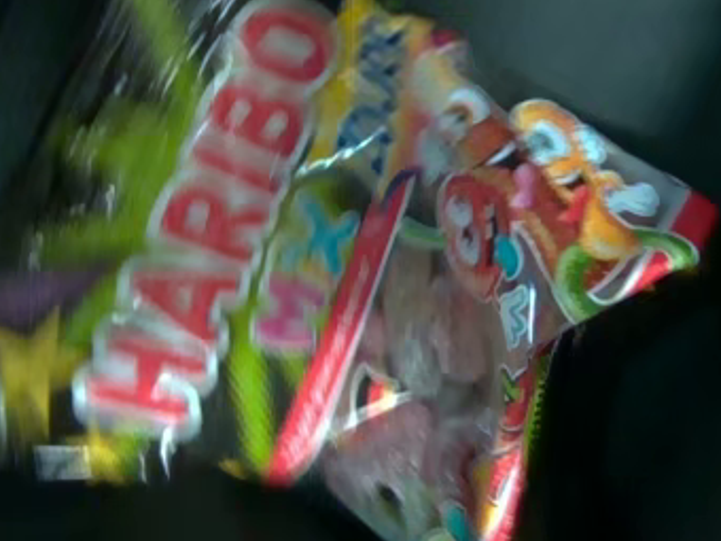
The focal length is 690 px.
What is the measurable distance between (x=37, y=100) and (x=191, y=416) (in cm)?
8.2

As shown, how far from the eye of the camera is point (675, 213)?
5.12 inches

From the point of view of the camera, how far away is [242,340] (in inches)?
6.55

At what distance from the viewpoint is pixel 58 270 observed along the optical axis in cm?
17.0

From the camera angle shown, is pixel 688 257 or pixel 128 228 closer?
pixel 688 257

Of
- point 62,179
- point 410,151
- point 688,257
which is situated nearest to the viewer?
point 688,257

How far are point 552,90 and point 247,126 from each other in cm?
7.0

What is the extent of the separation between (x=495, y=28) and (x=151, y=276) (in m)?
0.096

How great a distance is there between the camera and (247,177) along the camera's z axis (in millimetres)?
162

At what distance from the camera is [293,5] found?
0.156 meters

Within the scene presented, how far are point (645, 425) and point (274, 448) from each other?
8.9 centimetres

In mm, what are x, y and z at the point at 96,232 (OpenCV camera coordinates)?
(-58, -9, 168)

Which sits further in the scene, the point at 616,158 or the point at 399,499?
the point at 399,499

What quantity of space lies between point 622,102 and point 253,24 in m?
0.085

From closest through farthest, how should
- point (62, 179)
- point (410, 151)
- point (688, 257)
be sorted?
1. point (688, 257)
2. point (410, 151)
3. point (62, 179)

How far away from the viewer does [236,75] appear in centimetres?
15.9

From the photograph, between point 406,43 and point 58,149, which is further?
point 58,149

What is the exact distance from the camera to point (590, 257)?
124mm

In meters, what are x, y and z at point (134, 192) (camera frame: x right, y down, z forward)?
(-0.050, -0.018, 0.165)

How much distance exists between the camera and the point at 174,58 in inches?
6.33

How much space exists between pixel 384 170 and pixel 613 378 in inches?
2.93

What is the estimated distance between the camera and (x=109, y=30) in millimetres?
163

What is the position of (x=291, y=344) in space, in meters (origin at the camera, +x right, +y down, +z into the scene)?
(-0.015, 0.017, 0.165)
